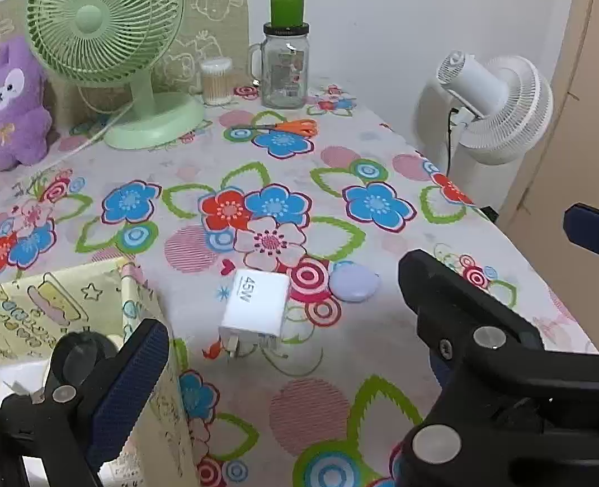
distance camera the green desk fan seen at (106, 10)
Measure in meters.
0.269
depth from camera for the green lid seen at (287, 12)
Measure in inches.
16.8
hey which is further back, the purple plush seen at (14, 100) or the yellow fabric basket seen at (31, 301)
purple plush
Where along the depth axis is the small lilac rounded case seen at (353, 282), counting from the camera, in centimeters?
30.1
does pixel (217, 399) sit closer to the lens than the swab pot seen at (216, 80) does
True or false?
True
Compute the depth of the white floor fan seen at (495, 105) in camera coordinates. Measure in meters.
0.633
